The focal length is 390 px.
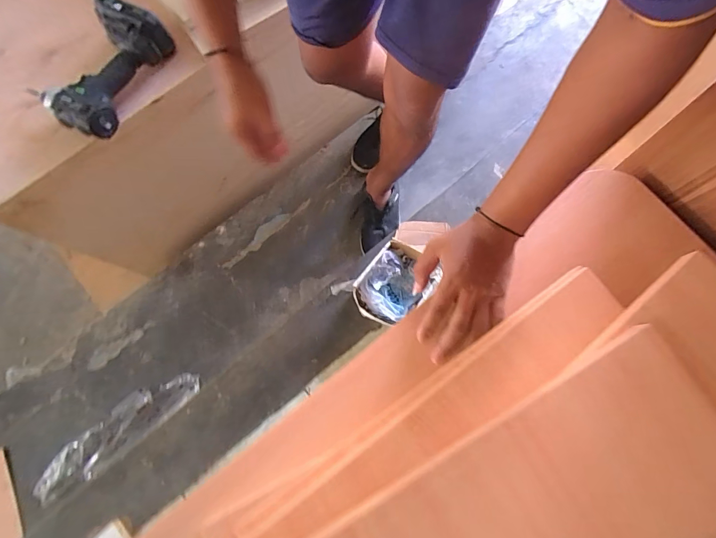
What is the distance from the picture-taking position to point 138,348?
106.7 centimetres

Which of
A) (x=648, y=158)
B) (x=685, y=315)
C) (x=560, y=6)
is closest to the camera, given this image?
(x=685, y=315)

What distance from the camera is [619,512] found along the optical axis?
0.250 metres

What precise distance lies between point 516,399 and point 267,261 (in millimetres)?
896

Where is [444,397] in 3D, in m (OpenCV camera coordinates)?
(0.079, 0.116, 0.338)

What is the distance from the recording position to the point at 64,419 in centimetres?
101.3

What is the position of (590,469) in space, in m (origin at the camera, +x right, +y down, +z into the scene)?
(0.167, 0.144, 0.259)

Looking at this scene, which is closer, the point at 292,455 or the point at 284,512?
the point at 284,512

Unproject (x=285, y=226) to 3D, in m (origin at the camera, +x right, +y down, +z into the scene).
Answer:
(-0.204, -0.123, 1.145)

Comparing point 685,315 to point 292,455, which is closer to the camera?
point 685,315

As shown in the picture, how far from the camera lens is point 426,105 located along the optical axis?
632 mm

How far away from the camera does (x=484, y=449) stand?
270mm

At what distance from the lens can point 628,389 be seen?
0.903ft

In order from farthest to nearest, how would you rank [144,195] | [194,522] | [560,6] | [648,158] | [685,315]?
[560,6] > [144,195] > [648,158] > [194,522] > [685,315]

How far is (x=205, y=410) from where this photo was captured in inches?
31.34

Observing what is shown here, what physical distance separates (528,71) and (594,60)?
3.458 ft

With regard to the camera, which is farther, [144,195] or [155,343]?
[155,343]

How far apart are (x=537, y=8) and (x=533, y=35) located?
9.8 cm

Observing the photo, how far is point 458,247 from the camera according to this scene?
0.400m

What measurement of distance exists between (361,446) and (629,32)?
39.4 centimetres

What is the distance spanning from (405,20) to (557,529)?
59.5 centimetres

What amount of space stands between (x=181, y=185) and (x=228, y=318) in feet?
1.171

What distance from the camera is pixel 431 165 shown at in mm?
1134
